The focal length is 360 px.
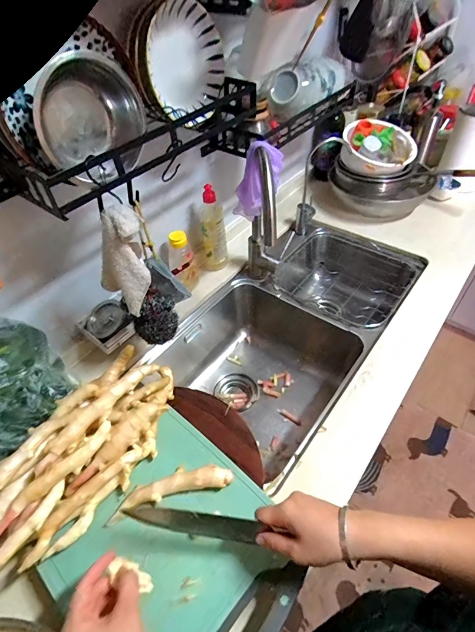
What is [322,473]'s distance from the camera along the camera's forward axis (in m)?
0.596

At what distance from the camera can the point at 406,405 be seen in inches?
58.73

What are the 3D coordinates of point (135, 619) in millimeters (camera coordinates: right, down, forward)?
(-102, 305, 361)

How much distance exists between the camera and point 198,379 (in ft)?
3.183

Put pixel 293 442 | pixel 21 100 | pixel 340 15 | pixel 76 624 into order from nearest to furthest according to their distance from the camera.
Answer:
pixel 76 624
pixel 21 100
pixel 293 442
pixel 340 15

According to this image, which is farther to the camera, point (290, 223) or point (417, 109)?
point (417, 109)

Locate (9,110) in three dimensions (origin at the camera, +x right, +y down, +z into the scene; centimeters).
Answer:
(-26.8, -24.1, 42.1)

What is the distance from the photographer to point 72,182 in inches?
18.15

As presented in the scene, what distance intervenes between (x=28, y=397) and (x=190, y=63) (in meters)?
0.615

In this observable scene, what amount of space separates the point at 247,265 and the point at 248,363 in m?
0.268

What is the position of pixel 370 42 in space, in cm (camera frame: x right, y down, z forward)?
(35.2, -72.6, 95.4)

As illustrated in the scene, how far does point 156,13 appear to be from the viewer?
0.533 m

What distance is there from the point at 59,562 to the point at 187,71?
774 millimetres

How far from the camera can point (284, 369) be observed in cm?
95.6

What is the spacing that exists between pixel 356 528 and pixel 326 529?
0.032 meters

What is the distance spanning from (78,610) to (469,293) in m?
1.681

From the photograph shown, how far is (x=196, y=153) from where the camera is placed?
81.3 cm

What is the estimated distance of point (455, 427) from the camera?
143.7cm

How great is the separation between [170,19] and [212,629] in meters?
0.842

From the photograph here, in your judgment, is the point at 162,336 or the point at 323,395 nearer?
the point at 162,336

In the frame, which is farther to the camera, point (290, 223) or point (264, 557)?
point (290, 223)

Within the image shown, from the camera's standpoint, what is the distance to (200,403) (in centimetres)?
62.8

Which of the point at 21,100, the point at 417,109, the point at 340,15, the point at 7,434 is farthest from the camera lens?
the point at 417,109
